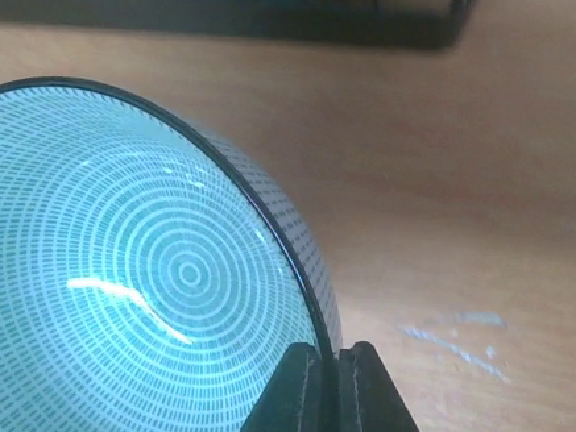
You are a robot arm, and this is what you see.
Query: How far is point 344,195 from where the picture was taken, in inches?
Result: Close to 8.6 in.
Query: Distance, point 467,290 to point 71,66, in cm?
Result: Straight line: 20.3 cm.
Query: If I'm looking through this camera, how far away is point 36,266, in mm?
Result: That's 147 mm.
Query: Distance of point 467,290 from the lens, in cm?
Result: Around 21.0 cm.
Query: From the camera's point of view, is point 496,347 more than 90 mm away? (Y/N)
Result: Y
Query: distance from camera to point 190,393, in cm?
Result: Its depth is about 14.7 cm.
